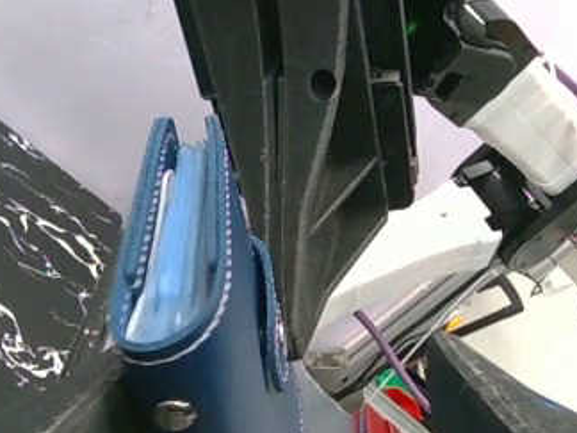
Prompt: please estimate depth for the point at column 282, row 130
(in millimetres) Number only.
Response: 215

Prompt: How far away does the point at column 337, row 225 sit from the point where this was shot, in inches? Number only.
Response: 9.5

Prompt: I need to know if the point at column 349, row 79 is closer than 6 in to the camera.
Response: no

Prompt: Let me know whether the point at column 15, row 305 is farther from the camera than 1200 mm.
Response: no

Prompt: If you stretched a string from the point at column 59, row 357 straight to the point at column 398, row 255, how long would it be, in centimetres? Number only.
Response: 26.6

